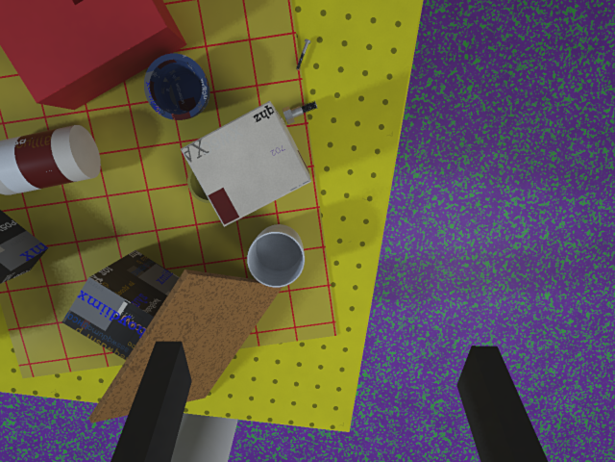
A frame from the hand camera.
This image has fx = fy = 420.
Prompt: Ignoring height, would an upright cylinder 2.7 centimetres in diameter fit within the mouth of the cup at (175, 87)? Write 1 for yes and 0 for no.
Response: 1

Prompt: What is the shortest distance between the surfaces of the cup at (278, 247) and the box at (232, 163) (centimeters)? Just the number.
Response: 2.8

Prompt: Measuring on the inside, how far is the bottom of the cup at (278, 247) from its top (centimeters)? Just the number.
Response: 4.0

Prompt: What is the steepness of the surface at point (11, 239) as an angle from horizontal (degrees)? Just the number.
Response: 69

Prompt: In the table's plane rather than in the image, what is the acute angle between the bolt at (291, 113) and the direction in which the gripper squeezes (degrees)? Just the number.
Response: 22

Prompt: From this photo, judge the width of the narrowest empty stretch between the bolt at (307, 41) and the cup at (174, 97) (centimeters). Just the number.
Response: 7.5

